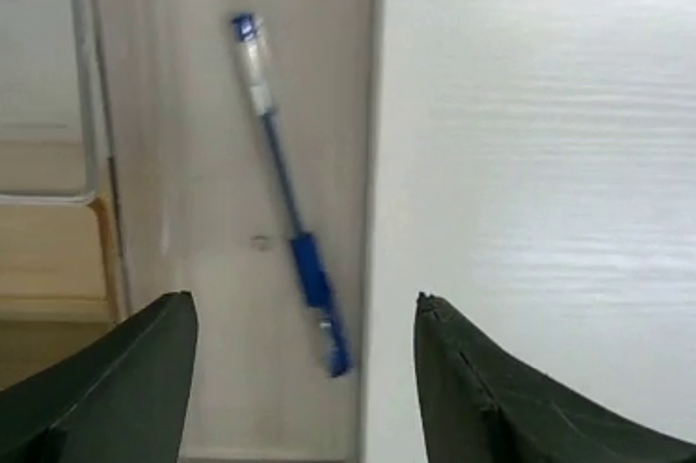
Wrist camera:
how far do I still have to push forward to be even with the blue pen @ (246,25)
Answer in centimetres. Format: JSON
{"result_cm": 13.1}
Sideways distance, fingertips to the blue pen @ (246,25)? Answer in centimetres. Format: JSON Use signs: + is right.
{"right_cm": -2.1}
